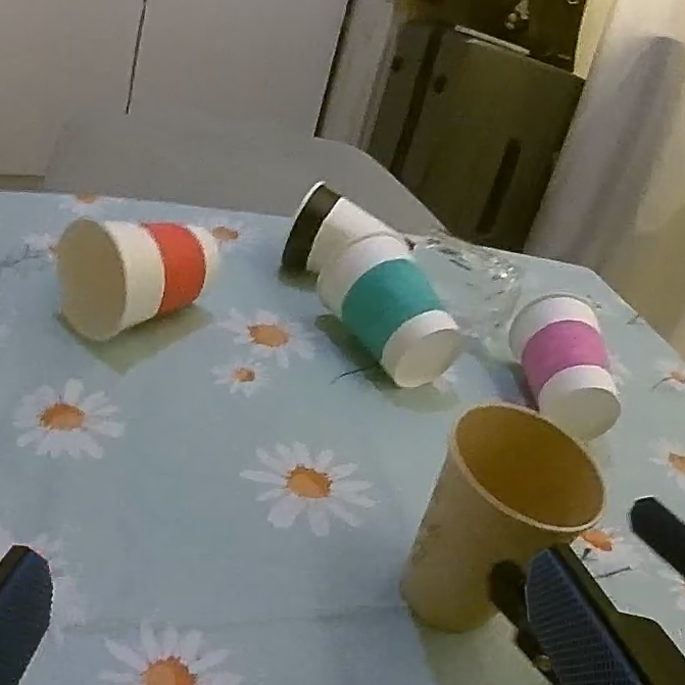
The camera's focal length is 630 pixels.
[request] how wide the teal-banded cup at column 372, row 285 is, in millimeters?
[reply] 60
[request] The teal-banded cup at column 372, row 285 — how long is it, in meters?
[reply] 0.105
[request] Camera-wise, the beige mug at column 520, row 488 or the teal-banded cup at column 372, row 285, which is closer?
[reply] beige mug
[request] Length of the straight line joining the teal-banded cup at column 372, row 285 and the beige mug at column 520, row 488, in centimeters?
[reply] 18.4
